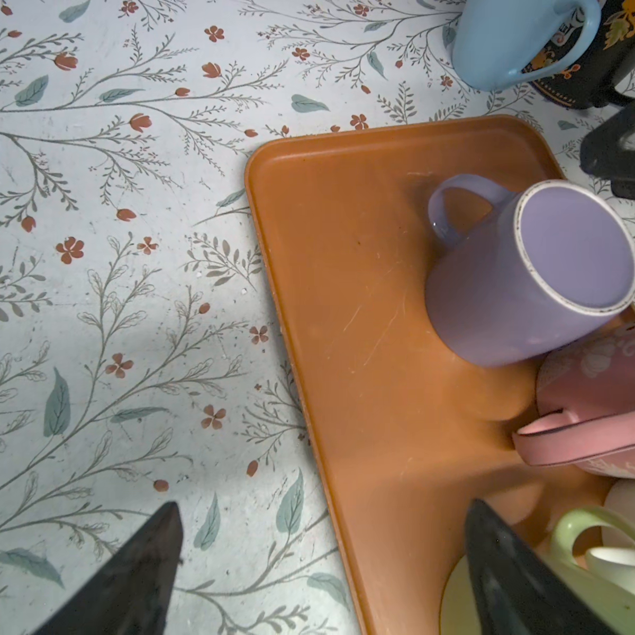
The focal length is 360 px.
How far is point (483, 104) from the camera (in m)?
0.338
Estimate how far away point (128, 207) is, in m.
0.242
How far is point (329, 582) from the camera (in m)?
0.196
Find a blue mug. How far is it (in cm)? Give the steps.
Location: (504, 32)
Edges: (453, 45), (589, 45)
Apparent size = 589 - 453 = 136 px
Real size: about 11.0 cm
Depth = focal length * real size / apparent size = 360 * 11.0 / 136 = 29.1 cm
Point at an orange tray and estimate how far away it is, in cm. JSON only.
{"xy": [415, 417], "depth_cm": 22.9}
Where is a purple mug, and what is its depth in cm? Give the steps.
Location: (532, 281)
Edges: (529, 356), (534, 184)
Apparent size = sqrt((534 - 529)^2 + (356 - 184)^2) = 172 px
Real size: about 9.1 cm
Depth = focal length * real size / apparent size = 360 * 9.1 / 172 = 19.0 cm
